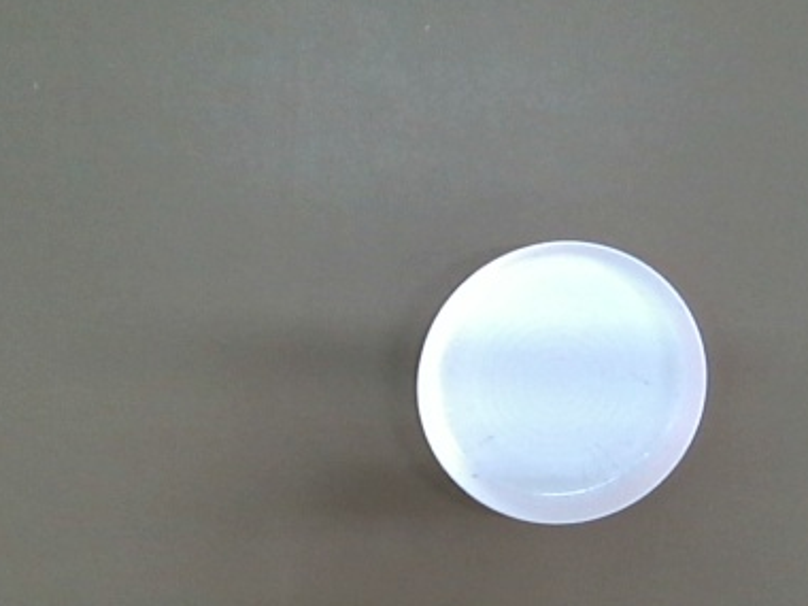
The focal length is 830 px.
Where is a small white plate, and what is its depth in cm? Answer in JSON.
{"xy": [562, 371], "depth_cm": 53.9}
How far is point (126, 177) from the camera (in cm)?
51.1
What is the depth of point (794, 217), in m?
0.519
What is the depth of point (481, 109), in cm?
50.3
